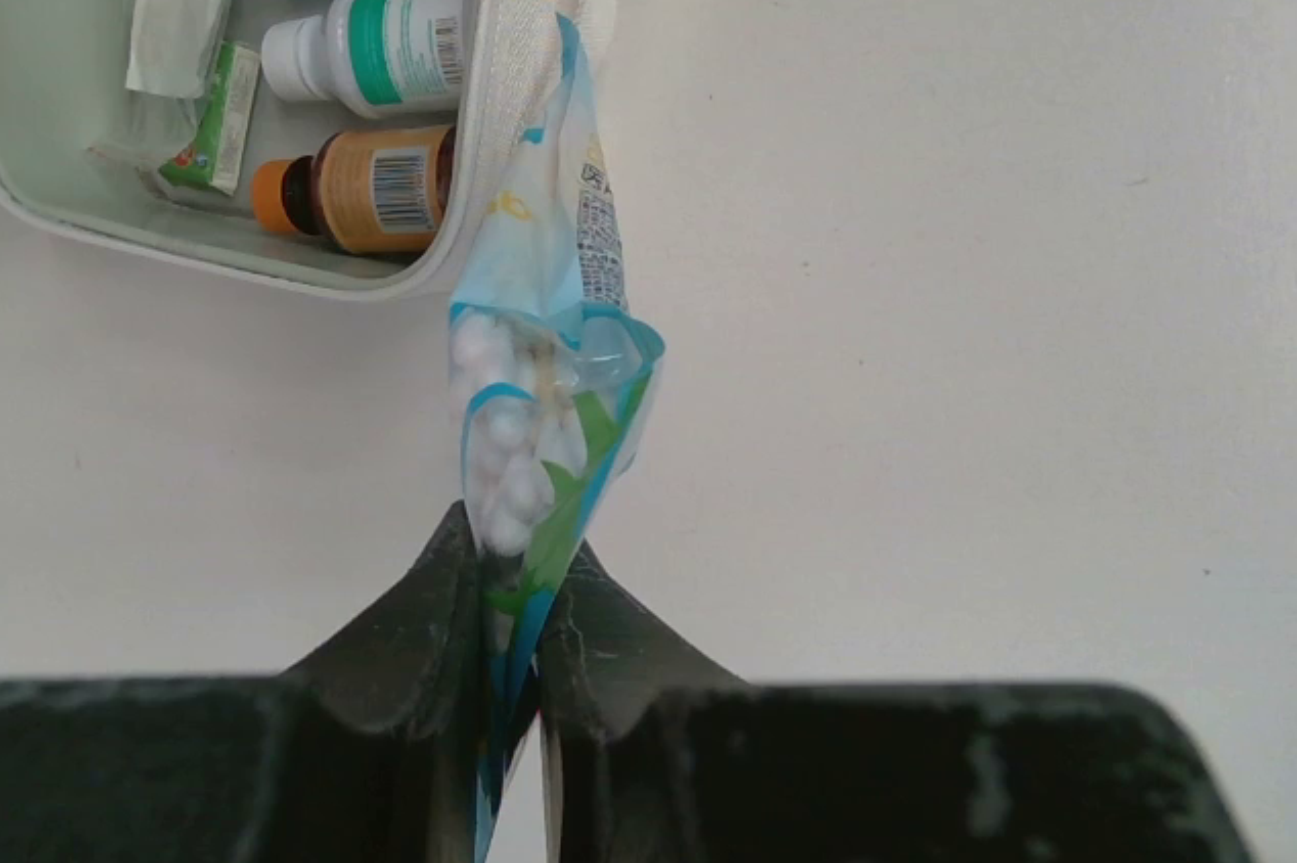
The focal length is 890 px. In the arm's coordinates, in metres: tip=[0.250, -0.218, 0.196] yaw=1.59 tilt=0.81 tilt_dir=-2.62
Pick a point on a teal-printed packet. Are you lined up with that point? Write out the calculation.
Teal-printed packet: at (555, 354)
Where the gripper would land if it went straight down: (752, 376)
Gap right in the image: about 0.014 m (measured parallel to the ground, though from here the point appears left of the landing spot)
Gap up in the image: about 0.030 m
Image right, in the arm's axes = (cos(yaw), sin(yaw)) = (cos(1.59), sin(1.59)) = (-0.019, 1.000)
Image up, in the arm's axes = (-sin(yaw), cos(yaw)) = (-1.000, -0.019)
Move = gap right * image right + gap up * image up = 0.014 * (-0.019, 1.000) + 0.030 * (-1.000, -0.019) = (-0.030, 0.013) m
Goal = tip + move = (0.250, -0.218) + (-0.030, 0.013) = (0.220, -0.205) m
Distance to move = sqrt((-0.030)^2 + 0.013^2) = 0.033 m
Lined up (within 0.02 m)? 0.033 >= 0.02, so no
